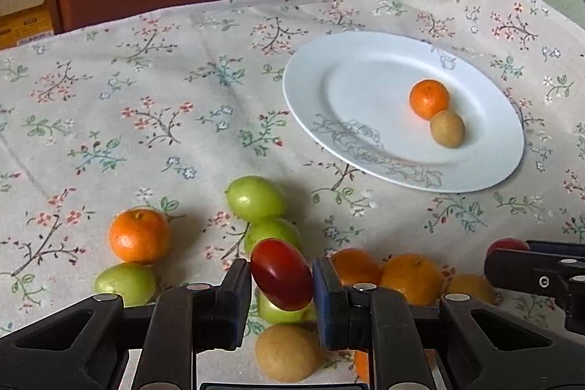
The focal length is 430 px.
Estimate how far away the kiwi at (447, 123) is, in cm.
32.0
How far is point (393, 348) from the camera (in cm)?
7.5
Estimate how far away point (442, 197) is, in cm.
27.4
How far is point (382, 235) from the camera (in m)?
0.253
